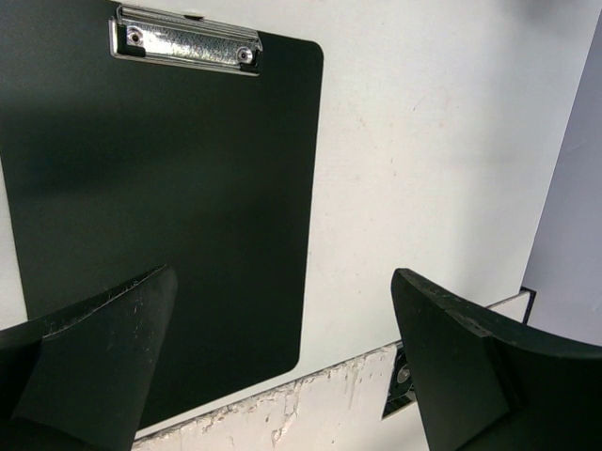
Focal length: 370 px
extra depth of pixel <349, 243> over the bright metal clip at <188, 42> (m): 0.144
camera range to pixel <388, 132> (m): 0.363
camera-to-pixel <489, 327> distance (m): 0.084
